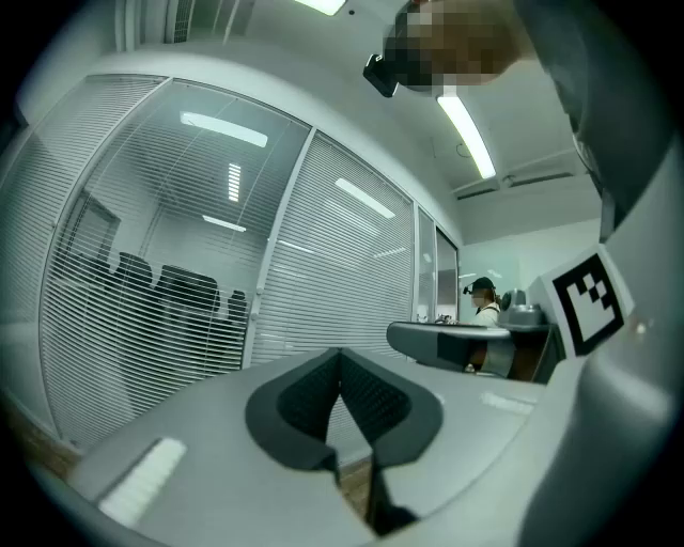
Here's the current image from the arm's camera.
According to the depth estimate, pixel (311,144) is 88 cm from the camera.
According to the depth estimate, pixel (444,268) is 190 cm from the camera.
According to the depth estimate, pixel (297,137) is 82 cm from the camera.
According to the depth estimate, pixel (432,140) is 190 cm from the camera.
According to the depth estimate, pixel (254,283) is 64 cm from the camera.
